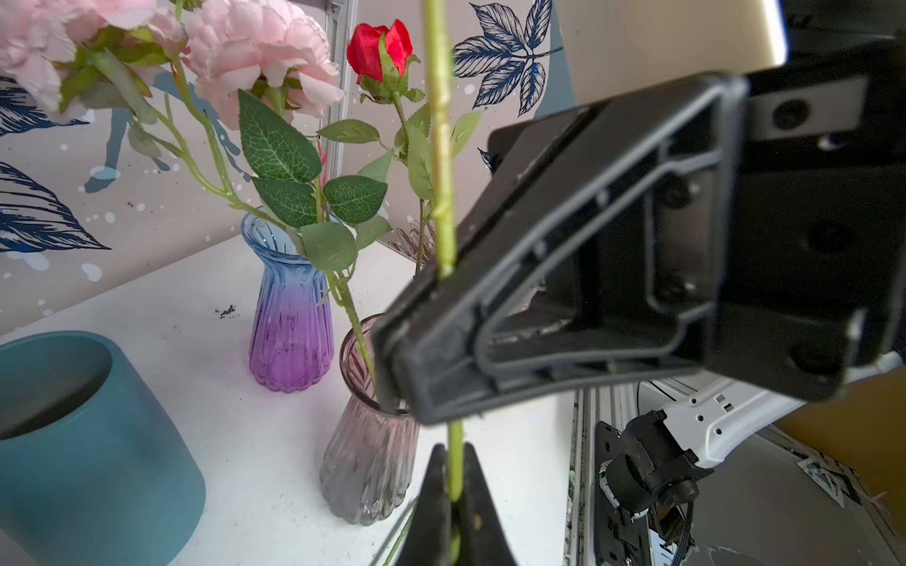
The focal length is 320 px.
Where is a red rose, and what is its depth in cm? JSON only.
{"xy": [363, 54], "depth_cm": 28.0}
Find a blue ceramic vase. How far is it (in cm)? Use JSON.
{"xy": [102, 482], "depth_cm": 19.4}
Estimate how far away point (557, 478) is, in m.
0.459
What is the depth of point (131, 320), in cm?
43.6
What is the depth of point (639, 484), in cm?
41.2
